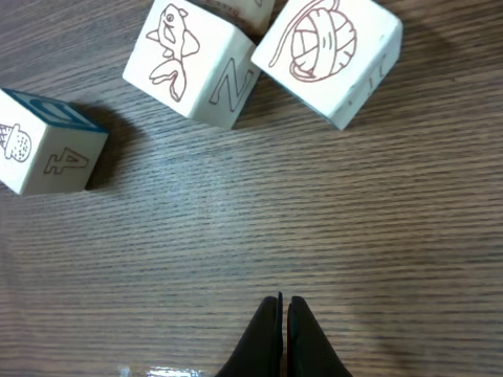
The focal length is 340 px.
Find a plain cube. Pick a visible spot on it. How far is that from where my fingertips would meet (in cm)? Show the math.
Where the fingertips would meet: at (283, 312), depth ≈ 9.5 cm
Plain cube: at (190, 67), depth ≈ 10.1 cm
Forward = object depth - fingertip depth = 10.1 - 9.5 = 0.6 cm
Right of the fingertips ≈ -2.8 cm
Down from the fingertips ≈ -7.1 cm
Distance = √(forward² + right² + down²) = √(0.6² + (-2.8)² + (-7.1)²) = 7.7 cm
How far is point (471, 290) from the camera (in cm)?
11.0
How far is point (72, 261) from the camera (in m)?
0.157
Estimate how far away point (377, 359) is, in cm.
11.9
